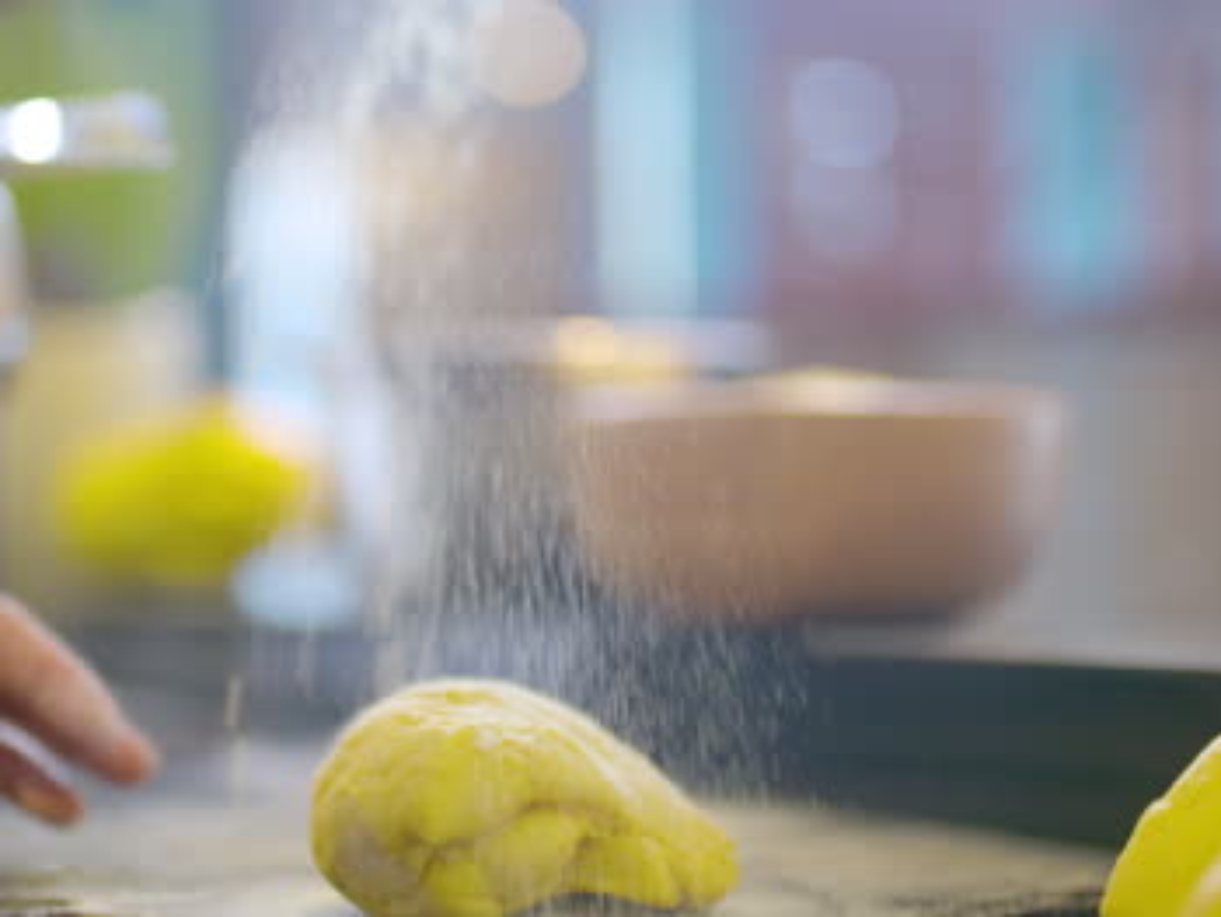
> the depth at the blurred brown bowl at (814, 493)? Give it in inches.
~48 inches
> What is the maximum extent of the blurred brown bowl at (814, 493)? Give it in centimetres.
~22 centimetres
